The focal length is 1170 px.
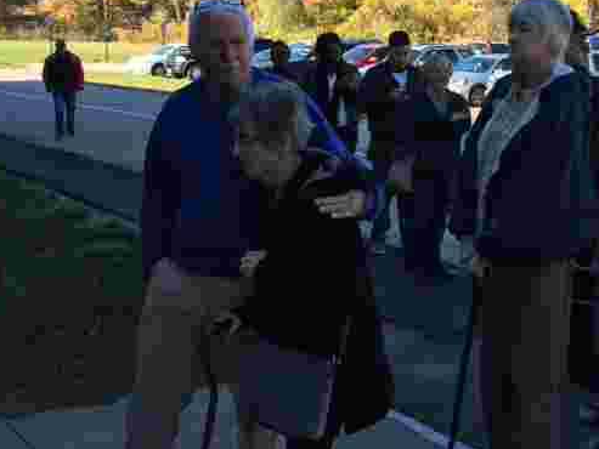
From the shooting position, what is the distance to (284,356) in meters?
3.37

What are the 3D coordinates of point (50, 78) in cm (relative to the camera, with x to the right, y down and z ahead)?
(-430, -254, 2032)

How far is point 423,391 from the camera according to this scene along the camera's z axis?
5964 millimetres

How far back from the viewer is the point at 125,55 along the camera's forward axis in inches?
2713

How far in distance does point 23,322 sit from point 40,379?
1.21m

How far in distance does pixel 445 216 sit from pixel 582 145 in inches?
200

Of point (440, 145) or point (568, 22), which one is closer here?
point (568, 22)

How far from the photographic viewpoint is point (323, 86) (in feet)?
35.1

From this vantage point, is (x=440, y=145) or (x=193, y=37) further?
(x=440, y=145)

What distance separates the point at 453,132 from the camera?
28.6ft

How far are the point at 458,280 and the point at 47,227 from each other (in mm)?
4114

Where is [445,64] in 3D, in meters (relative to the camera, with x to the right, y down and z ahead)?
(1.07, -1.17, 8.49)

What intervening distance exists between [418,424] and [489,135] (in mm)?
1728

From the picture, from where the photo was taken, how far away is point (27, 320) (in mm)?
7208

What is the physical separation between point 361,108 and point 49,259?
2.90 meters

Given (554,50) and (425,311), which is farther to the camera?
(425,311)

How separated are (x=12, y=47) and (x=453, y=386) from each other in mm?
72521

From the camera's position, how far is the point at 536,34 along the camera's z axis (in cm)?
404

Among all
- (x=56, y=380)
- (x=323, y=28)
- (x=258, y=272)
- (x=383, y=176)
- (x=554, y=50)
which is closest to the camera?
(x=258, y=272)

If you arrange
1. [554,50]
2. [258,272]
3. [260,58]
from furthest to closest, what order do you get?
[260,58]
[554,50]
[258,272]

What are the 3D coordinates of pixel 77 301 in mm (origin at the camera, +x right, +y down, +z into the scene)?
(-1459, 506, 7743)

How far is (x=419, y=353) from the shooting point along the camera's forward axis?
6671 mm

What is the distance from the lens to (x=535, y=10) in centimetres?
405
